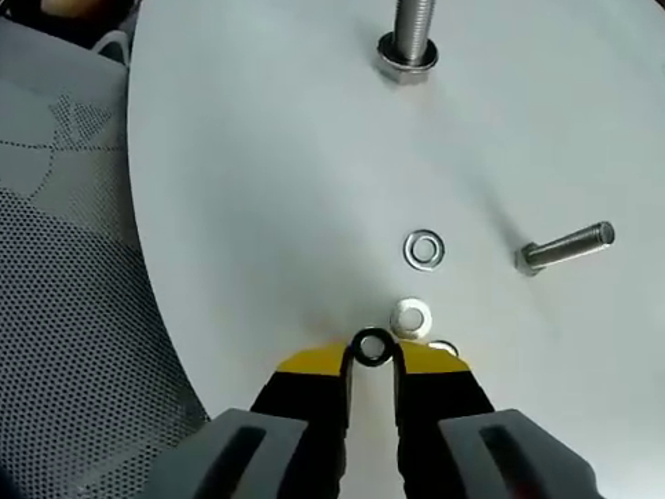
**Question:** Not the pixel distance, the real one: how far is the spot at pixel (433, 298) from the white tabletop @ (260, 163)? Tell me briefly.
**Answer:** 112 mm or so.

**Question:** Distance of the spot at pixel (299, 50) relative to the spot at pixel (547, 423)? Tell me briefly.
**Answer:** Looks like 280 mm.

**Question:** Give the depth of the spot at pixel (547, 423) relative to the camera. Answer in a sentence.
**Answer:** I'd say 106 mm.

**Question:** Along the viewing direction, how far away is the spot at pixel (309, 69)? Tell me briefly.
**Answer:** Maybe 157 mm.

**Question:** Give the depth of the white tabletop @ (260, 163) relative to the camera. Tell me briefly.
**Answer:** 149 mm or so.

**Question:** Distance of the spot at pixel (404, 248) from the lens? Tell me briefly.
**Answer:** Roughly 133 mm from the viewpoint.

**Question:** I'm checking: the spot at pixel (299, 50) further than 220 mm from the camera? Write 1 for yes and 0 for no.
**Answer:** 0

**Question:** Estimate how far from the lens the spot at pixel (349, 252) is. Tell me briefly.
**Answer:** About 136 mm.

